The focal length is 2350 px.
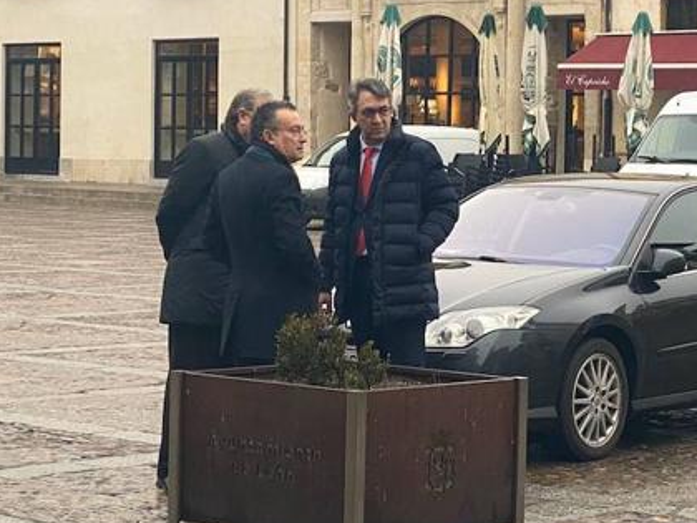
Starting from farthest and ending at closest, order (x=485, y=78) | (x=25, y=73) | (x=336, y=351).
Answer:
(x=25, y=73) → (x=485, y=78) → (x=336, y=351)

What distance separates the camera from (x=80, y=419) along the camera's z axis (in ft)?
42.2

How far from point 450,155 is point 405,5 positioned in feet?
26.1

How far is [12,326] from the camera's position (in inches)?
732

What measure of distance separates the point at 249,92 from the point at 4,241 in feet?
69.0

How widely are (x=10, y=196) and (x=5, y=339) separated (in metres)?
30.7

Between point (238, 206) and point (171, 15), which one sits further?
point (171, 15)

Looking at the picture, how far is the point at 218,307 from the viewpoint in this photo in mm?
10675

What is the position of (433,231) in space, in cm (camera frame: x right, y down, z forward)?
(39, -14, 1081)

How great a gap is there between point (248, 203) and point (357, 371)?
1.65 m

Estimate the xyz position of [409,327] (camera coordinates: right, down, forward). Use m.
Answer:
(0.28, 0.31, 10.83)

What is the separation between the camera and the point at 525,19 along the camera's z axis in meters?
43.2

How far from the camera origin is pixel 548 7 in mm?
43276

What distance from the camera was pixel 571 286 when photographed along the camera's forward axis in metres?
11.9

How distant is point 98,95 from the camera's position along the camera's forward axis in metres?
51.2

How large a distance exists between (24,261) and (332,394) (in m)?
18.9

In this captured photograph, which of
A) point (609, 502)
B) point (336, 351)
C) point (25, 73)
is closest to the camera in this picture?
point (336, 351)

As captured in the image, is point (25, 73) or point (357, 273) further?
point (25, 73)

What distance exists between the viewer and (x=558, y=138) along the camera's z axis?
43.6 meters

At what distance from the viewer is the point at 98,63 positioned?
51156 millimetres

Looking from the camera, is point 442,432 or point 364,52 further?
point 364,52

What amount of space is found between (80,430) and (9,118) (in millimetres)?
41255

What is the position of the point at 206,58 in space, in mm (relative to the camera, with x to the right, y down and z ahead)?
(-2978, -4250, 49409)
